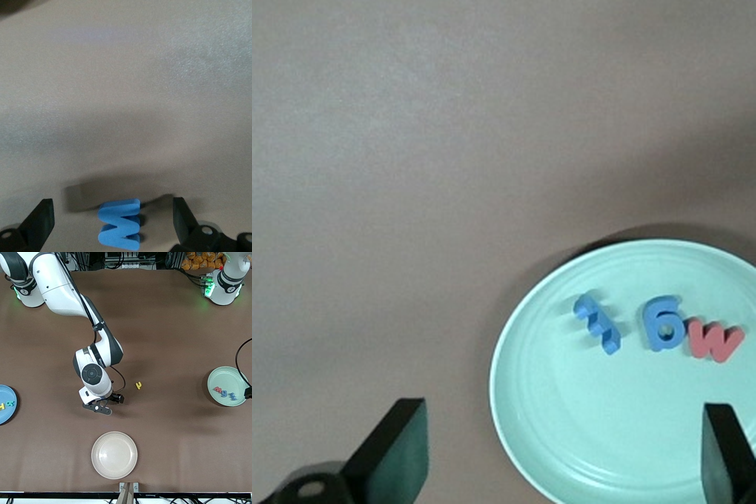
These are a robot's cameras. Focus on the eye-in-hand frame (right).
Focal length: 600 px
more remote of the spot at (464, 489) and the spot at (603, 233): The spot at (464, 489)
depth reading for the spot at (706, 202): 344 millimeters
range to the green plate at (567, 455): 402 millimeters
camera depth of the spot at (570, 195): 354 millimeters
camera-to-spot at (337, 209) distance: 376 millimeters
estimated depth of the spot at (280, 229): 385 millimeters
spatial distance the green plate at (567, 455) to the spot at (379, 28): 289 millimeters
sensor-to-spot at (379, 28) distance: 339 millimeters
